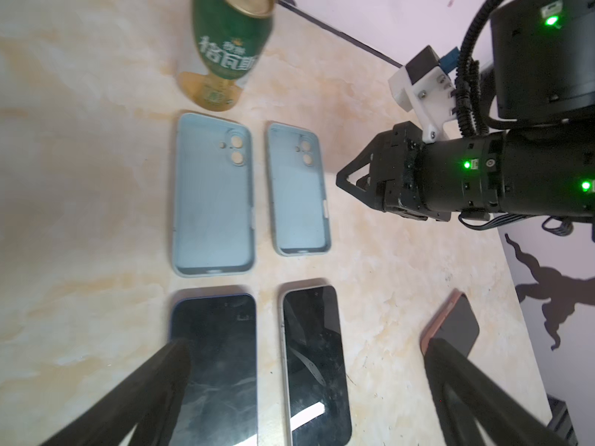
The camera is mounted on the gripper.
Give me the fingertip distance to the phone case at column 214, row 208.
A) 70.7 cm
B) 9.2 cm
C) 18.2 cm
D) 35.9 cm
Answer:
C
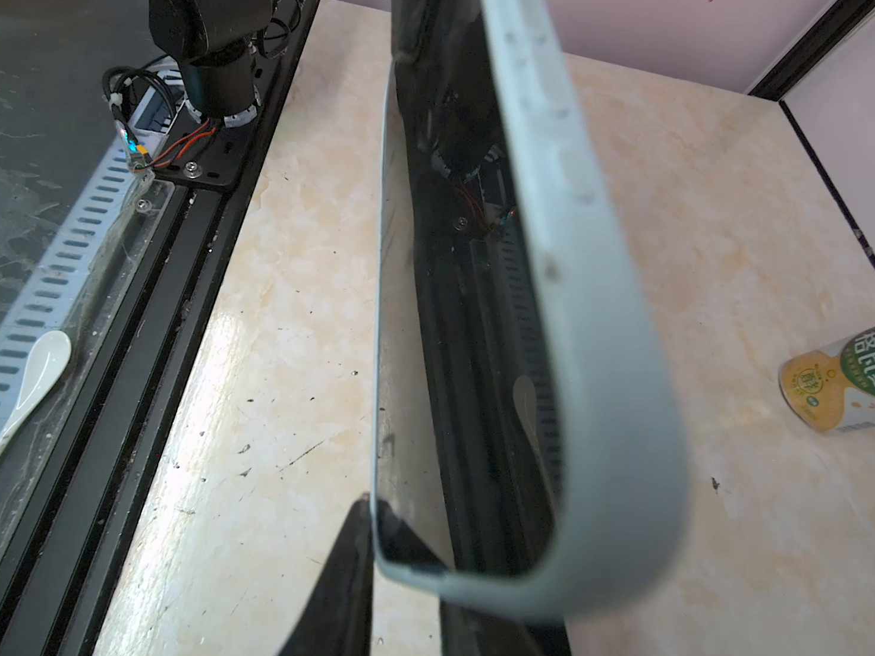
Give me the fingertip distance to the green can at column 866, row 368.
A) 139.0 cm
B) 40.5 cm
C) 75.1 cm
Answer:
B
